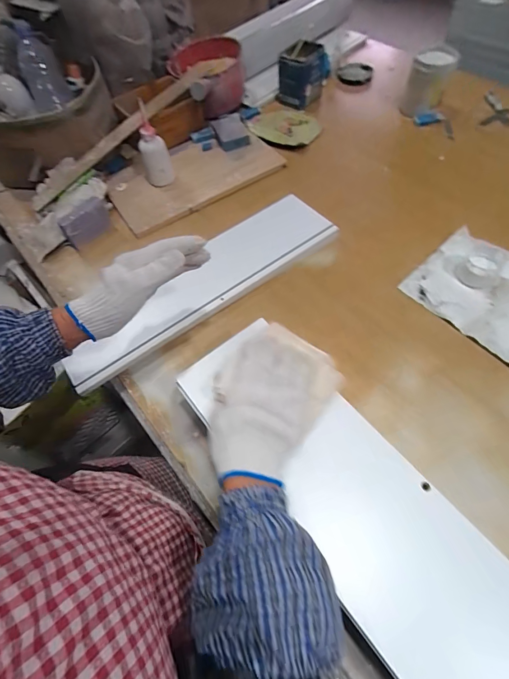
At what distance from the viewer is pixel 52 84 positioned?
2.522 ft

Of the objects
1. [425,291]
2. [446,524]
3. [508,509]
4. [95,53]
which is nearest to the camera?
[446,524]

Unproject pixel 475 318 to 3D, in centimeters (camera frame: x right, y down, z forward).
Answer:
(37.1, -3.5, 57.3)

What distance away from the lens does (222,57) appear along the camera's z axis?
0.949 meters

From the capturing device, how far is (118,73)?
0.827 metres

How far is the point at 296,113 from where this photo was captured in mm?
921

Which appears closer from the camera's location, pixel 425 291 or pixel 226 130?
pixel 425 291

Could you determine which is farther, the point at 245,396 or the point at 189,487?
the point at 189,487

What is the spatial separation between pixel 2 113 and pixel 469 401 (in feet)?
3.489

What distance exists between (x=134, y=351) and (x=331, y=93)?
94.7cm

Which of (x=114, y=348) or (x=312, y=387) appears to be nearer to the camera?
(x=312, y=387)

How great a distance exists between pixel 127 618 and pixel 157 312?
0.475 metres

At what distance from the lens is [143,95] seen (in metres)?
0.898

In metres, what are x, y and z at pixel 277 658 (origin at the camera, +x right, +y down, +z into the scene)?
(0.015, 0.209, 0.224)

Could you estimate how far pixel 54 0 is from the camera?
2.733 ft

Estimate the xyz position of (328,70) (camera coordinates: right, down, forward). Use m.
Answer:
(0.212, -0.769, 0.974)

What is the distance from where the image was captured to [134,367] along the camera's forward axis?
570mm

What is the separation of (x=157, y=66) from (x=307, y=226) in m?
0.674

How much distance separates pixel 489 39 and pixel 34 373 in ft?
5.416

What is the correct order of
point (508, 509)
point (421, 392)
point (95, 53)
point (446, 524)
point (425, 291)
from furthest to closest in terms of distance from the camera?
point (95, 53)
point (425, 291)
point (421, 392)
point (508, 509)
point (446, 524)

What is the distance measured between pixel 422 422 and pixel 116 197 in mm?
795

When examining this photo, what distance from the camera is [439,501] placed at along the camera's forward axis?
348mm

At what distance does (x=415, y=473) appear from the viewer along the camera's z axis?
0.363 meters
